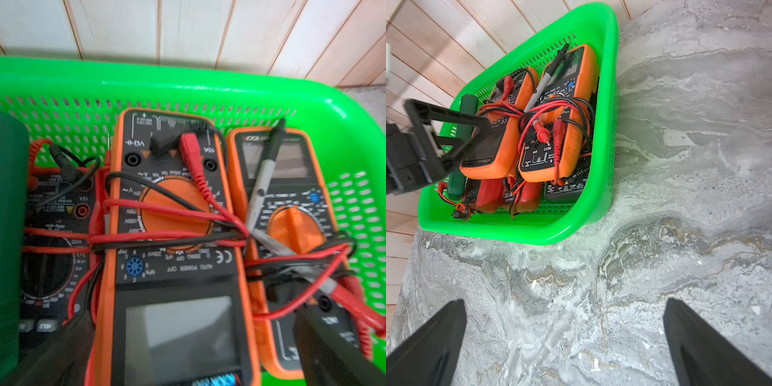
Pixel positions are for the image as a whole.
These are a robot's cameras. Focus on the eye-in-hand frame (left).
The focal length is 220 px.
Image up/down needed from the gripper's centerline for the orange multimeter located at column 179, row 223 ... up
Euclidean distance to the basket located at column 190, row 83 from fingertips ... 0.14 meters
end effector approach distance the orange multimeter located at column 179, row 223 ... 0.04 meters
